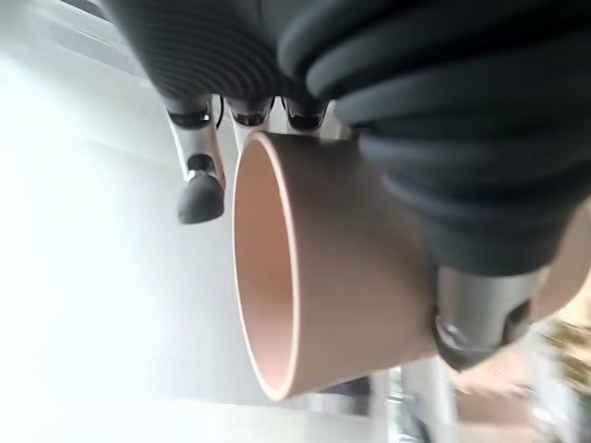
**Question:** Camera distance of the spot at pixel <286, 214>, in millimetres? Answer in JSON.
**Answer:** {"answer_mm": 82}

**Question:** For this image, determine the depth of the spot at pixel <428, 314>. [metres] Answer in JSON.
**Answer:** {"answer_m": 0.089}

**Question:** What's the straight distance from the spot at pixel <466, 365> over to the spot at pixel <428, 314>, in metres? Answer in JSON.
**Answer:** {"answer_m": 0.021}

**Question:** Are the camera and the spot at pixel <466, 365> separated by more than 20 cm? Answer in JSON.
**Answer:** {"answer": false}

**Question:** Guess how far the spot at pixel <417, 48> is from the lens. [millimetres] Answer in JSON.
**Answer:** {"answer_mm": 50}

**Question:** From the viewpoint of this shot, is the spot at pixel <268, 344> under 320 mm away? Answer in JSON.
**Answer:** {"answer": true}

